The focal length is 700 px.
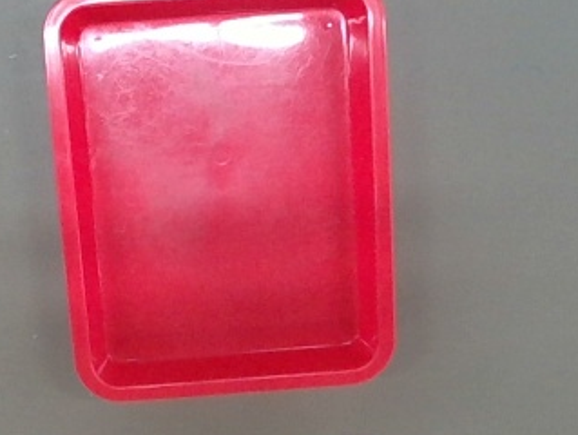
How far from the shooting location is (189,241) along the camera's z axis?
584 millimetres

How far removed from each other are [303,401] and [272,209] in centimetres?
17.3

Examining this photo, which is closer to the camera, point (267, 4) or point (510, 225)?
point (267, 4)

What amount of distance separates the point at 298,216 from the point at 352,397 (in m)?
0.169

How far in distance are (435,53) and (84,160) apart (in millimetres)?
299

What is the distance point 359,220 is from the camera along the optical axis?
599 millimetres

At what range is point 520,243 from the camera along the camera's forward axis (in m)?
0.630

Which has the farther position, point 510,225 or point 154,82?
point 510,225

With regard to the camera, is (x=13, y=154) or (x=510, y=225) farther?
(x=510, y=225)

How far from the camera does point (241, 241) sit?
59.1 cm

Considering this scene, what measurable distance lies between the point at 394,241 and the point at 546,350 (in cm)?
17.0

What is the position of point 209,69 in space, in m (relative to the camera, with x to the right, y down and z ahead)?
(-0.065, -0.120, 0.562)

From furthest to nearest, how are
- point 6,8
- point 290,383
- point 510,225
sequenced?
point 510,225, point 290,383, point 6,8

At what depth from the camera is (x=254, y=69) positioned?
0.568m

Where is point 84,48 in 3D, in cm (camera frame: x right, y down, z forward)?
(-16.4, -13.6, 54.2)

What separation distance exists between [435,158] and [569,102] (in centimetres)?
12.0

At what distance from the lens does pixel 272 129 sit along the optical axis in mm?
579

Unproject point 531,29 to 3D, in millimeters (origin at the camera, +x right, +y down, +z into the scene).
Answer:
(195, -154, 599)

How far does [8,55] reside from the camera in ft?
1.757

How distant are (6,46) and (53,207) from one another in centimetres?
13.6

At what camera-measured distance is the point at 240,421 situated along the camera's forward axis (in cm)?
62.0

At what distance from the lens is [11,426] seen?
58.9cm

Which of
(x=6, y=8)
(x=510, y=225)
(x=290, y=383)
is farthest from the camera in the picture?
(x=510, y=225)
